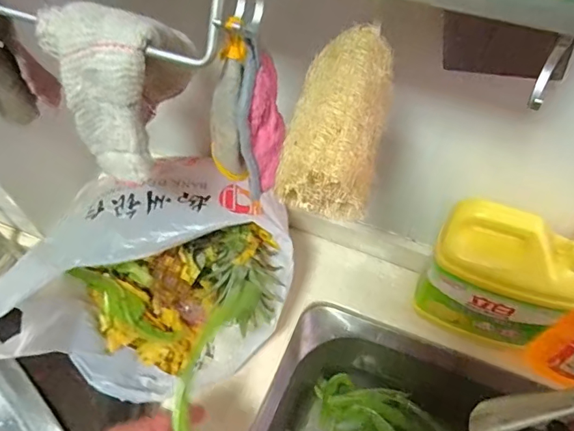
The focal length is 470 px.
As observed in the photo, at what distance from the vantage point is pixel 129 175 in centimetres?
36.8

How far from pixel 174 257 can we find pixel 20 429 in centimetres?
23.9

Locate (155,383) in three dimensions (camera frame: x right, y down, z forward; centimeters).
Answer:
(-15.1, 19.2, 54.1)

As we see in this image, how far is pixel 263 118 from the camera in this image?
0.337m

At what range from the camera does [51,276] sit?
450 mm

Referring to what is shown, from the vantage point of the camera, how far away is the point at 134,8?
1.160 ft

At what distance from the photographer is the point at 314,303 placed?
0.631 m

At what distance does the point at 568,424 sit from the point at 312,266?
0.399m

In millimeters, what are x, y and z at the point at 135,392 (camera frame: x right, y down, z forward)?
(-162, 189, 504)

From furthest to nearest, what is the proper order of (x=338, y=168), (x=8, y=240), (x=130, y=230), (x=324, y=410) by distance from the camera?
(x=324, y=410)
(x=8, y=240)
(x=130, y=230)
(x=338, y=168)

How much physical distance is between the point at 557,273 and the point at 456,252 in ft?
0.295

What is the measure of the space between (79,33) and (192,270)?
0.307 meters

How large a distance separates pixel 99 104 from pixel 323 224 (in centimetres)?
38.4

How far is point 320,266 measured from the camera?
651mm

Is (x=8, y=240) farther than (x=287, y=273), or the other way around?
(x=8, y=240)

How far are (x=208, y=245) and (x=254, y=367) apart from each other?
0.525ft

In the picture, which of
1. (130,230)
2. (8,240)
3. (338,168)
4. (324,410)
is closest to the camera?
(338,168)

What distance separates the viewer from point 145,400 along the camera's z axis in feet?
1.641

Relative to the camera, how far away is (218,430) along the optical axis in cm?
54.0

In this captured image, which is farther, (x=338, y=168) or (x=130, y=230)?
(x=130, y=230)

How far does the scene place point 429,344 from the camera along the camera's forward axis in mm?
613

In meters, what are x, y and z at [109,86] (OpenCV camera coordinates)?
(-0.121, -0.088, 0.321)

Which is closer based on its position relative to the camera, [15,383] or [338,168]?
[338,168]
